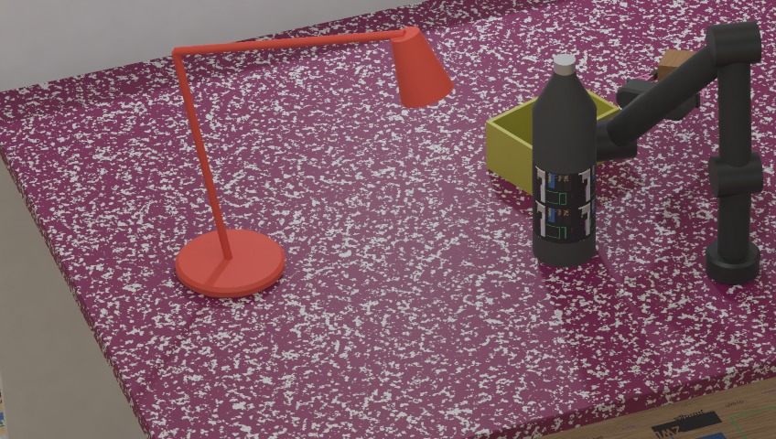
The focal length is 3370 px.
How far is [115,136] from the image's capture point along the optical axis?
497.4 cm

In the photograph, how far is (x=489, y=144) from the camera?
4.850 meters

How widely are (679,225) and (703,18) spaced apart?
1.873 feet

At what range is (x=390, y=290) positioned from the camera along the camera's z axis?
4.630 meters

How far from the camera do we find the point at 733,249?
459.9 cm

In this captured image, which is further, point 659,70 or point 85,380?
point 85,380

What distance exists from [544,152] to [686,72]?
22.1 cm

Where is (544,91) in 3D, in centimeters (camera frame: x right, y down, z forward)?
(21.2, -17.3, 454.8)

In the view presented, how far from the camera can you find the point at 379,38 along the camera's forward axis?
4.376 m

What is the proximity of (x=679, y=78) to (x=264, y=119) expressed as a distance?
0.745m

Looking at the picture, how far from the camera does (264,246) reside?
4.695 m

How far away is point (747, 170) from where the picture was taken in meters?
4.530

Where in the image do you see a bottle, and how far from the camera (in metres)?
(564, 169), 4.573 metres

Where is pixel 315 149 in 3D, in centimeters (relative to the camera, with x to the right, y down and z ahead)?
(-10.7, -10.3, 493.1)

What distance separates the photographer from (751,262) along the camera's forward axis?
4.605m

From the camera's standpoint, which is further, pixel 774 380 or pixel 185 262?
pixel 774 380

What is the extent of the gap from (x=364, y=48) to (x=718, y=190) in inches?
32.41

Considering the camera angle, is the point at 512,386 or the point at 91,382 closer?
the point at 512,386
